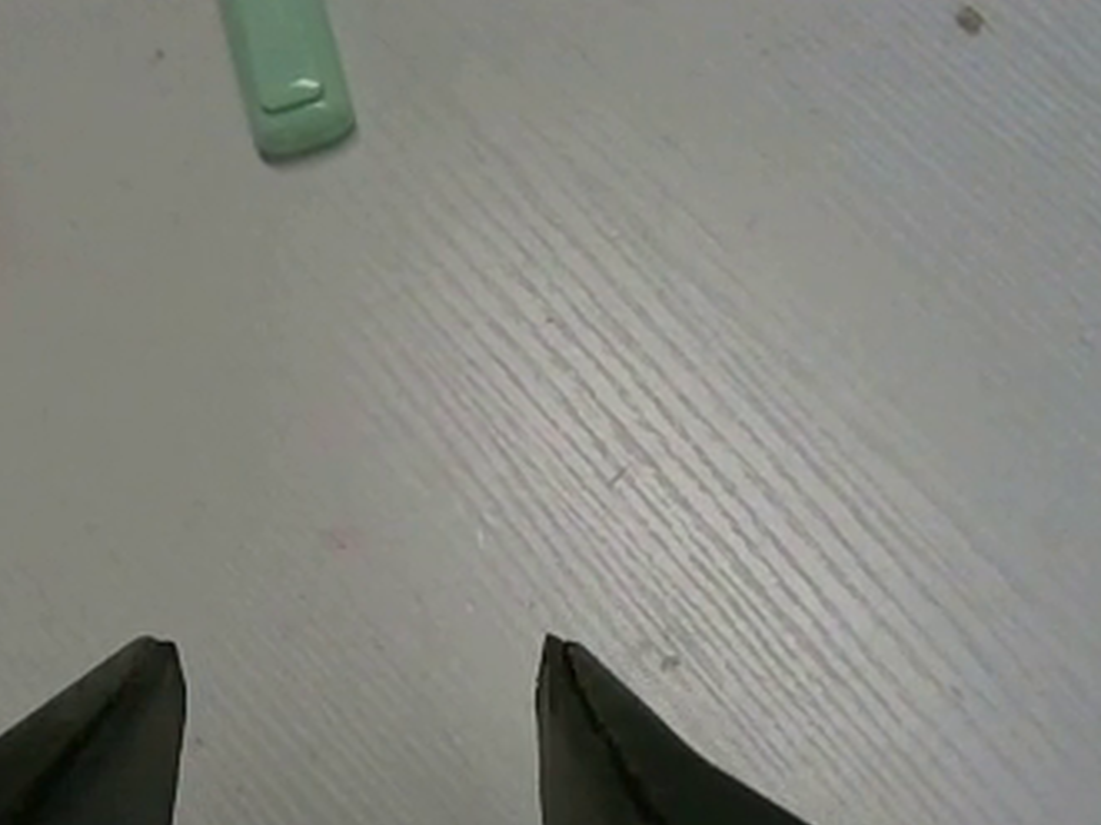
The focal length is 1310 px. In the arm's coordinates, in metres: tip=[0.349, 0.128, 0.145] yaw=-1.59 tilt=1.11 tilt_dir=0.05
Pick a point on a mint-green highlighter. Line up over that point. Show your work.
Mint-green highlighter: at (284, 44)
Going straight down, the gripper lands at: (465, 741)
Offset right in the image ≈ -0.039 m
Offset up in the image ≈ 0.154 m
Image right, in the arm's axes = (cos(yaw), sin(yaw)) = (cos(-1.59), sin(-1.59)) = (-0.019, -1.000)
Image up, in the arm's axes = (-sin(yaw), cos(yaw)) = (1.000, -0.019)
Move = offset right × image right + offset up × image up = -0.039 × (-0.019, -1.000) + 0.154 × (1.000, -0.019) = (0.155, 0.036) m
Goal = tip + move = (0.349, 0.128) + (0.155, 0.036) = (0.504, 0.164) m
Distance to move = √(0.155² + 0.036²) = 0.159 m
Lined up before the move (within 0.02 m)? 0.159 ≥ 0.02, so no
